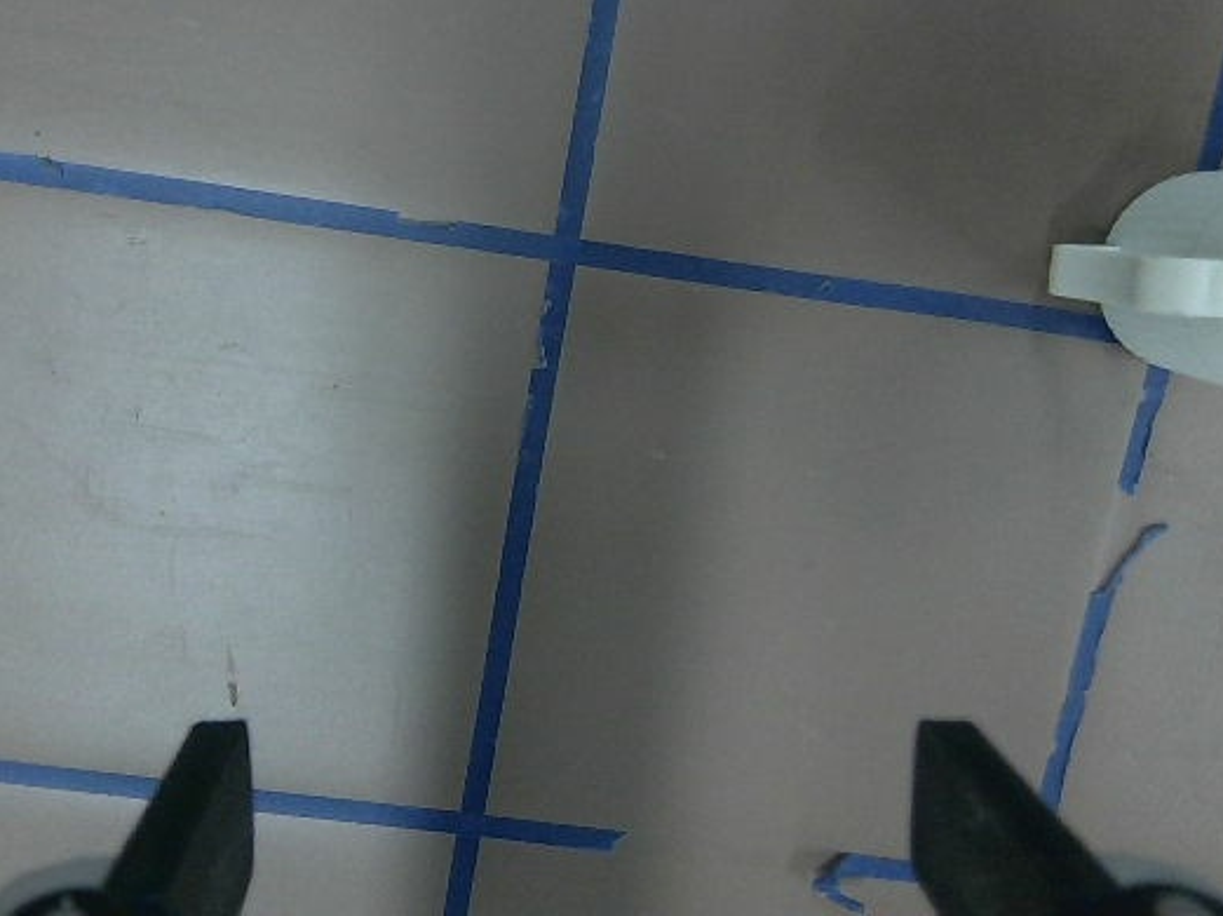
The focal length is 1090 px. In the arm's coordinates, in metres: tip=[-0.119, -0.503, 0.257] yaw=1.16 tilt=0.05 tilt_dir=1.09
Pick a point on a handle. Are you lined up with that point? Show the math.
Handle: at (1149, 283)
Going straight down, the gripper lands at: (493, 425)
Error right in the picture ≈ 0.207 m
Error up in the picture ≈ 0.055 m
Picture right, in the arm's axes = (cos(yaw), sin(yaw)) = (cos(1.16), sin(1.16)) = (0.399, 0.917)
Picture up, in the arm's axes = (-sin(yaw), cos(yaw)) = (-0.917, 0.399)
Move = error right × picture right + error up × picture up = 0.207 × (0.399, 0.917) + 0.055 × (-0.917, 0.399) = (0.032, 0.212) m
Target = tip + move = (-0.119, -0.503) + (0.032, 0.212) = (-0.087, -0.291) m
Length of the move = √(0.032² + 0.212²) = 0.214 m
Lined up (within 0.02 m)? 0.214 ≥ 0.02, so no
